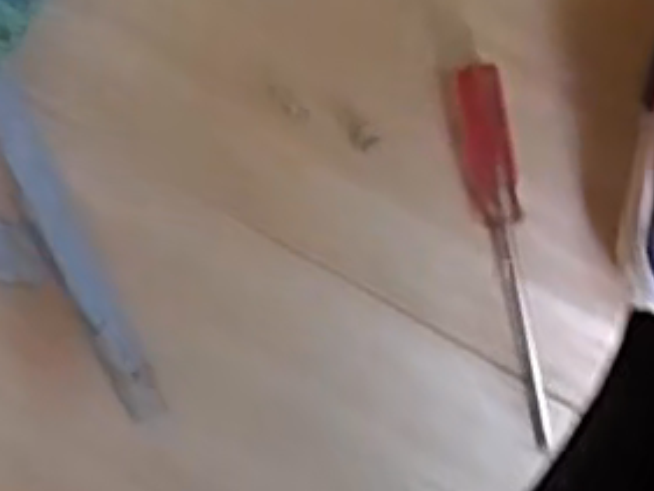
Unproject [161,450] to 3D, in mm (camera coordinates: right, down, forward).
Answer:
(-78, 96, 658)

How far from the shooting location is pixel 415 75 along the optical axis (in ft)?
2.28

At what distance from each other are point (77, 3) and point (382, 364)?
0.23m

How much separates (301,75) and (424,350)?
0.15 m

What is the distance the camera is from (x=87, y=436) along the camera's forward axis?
66.1 centimetres

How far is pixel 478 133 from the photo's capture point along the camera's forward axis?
676 mm

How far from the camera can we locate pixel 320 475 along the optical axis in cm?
66.4

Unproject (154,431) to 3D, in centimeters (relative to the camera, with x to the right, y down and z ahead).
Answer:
(-8.1, 8.8, 66.0)

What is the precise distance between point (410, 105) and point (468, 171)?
0.04m

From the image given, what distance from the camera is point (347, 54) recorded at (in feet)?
2.28

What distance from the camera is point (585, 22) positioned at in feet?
2.29

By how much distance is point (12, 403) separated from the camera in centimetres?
66.5

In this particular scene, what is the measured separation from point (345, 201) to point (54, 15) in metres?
0.17

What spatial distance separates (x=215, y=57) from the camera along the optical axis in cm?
69.1

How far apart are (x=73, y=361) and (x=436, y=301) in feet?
0.58

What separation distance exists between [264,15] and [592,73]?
165mm

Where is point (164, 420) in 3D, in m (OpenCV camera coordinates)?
(-0.077, 0.082, 0.661)

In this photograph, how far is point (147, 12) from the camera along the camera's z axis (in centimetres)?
69.1
